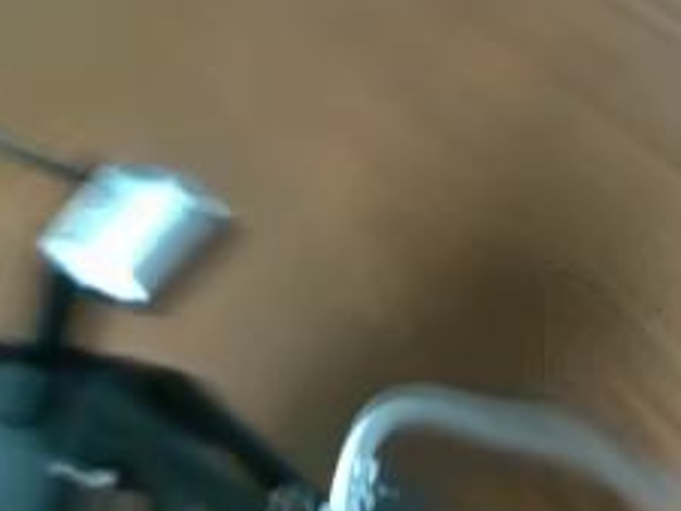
The real-world distance between point (673, 179) and point (258, 28) is approximately 15 inches.
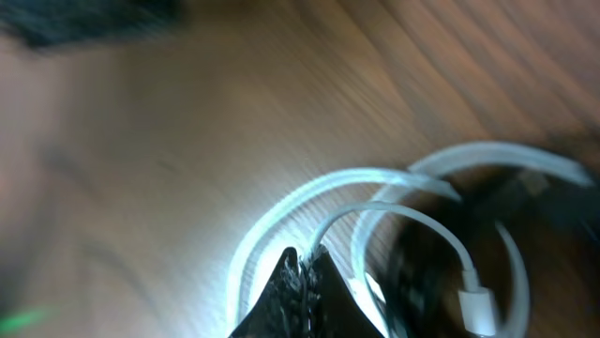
The real-world distance between point (215, 238) and point (442, 226) is approximately 5 inches.
